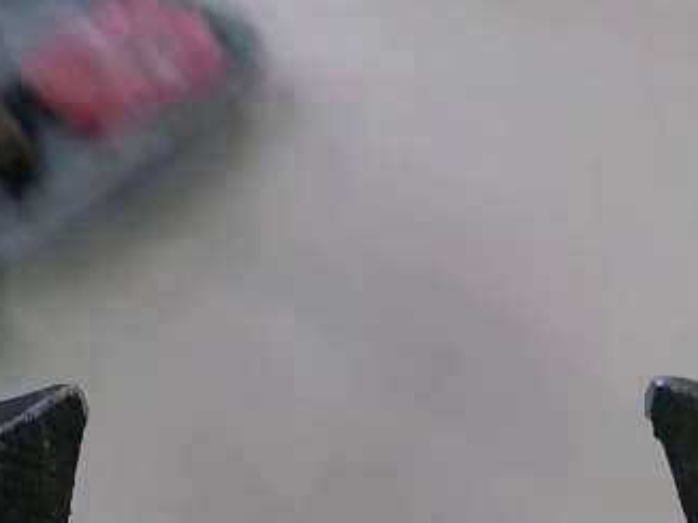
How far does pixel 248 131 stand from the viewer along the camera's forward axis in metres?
0.258

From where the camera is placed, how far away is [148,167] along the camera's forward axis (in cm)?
24.8

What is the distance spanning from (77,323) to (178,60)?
0.305 ft

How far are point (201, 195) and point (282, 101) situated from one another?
0.149ft

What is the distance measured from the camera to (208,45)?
0.877ft

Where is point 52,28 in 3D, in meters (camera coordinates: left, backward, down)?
(0.097, -0.274, -0.076)

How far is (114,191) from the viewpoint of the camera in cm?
24.2

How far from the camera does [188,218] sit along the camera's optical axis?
234 millimetres

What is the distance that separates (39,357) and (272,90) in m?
0.115

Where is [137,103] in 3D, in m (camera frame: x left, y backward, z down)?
(0.063, -0.249, -0.046)

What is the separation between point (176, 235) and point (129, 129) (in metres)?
0.039

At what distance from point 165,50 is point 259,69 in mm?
33

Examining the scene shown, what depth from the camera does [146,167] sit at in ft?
0.815

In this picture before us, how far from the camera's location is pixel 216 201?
0.239m

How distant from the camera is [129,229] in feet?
0.762

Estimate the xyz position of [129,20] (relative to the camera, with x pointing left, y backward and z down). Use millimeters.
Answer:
(69, -264, -75)

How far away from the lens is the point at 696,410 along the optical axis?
92mm
